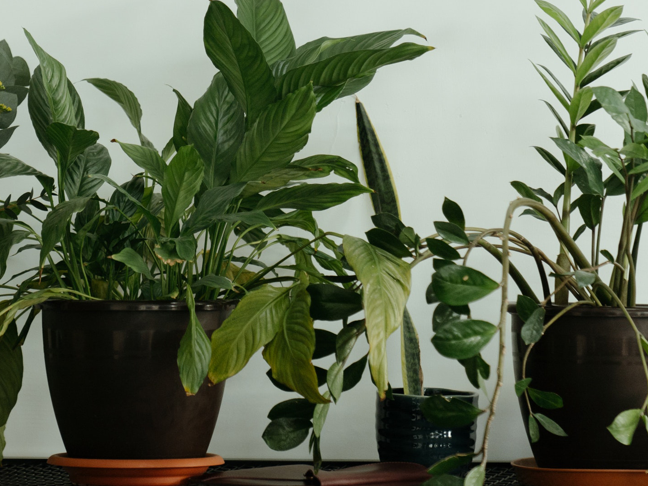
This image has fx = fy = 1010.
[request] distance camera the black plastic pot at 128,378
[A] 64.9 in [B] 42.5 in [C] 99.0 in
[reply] B
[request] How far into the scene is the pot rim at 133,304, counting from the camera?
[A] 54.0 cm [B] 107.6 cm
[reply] B
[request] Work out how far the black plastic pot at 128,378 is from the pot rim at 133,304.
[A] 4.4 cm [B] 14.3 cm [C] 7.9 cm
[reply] C
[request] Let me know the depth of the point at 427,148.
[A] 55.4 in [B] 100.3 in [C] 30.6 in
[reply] A
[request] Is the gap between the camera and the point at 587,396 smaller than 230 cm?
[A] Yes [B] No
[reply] A
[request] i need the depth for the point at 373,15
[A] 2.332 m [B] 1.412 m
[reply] B
